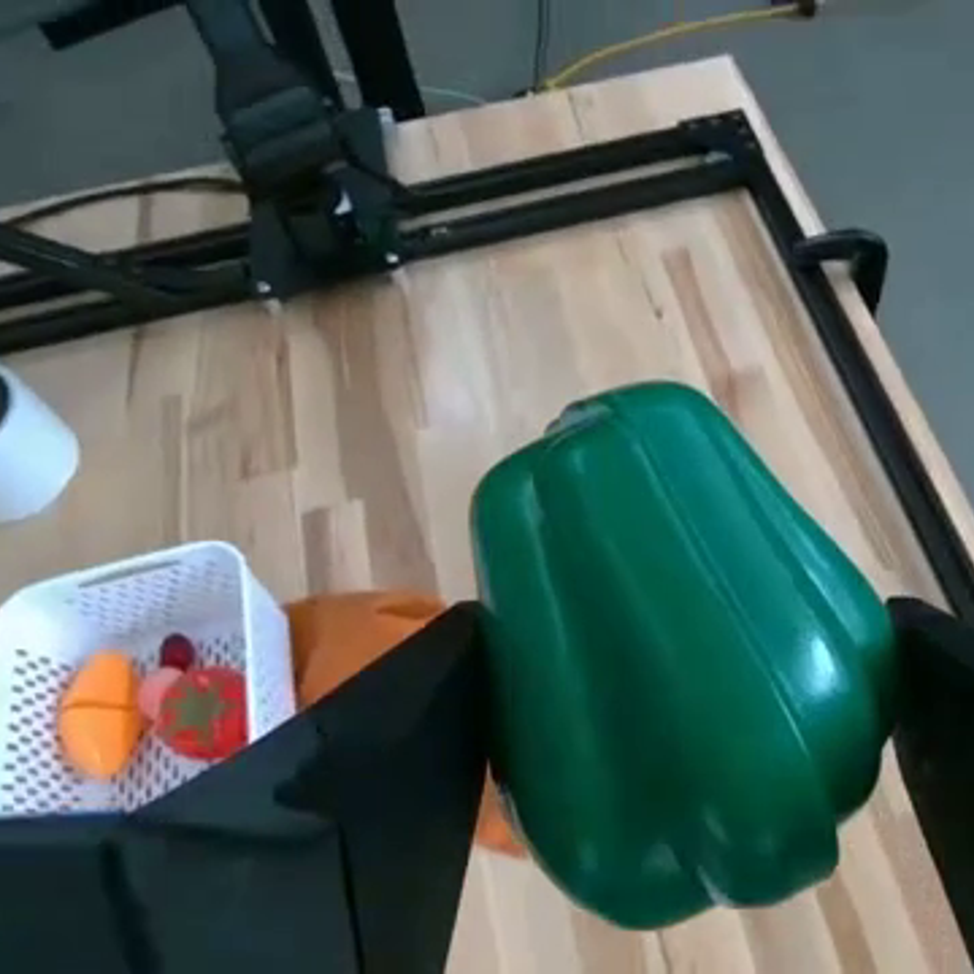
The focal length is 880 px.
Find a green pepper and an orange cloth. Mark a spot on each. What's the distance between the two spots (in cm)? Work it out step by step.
Green pepper: at (685, 618), depth ≈ 8.4 cm
Orange cloth: at (355, 623), depth ≈ 53.9 cm
Difference in the image plane ≈ 18.1 cm
Depth difference = 53.9 - 8.4 = 45.5 cm
Distance = √(difference in the image plane² + depth difference²) = √(18.1² + 45.5²) = 49.0 cm
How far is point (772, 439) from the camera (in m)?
0.64
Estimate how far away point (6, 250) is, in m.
0.64
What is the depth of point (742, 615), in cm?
8.4
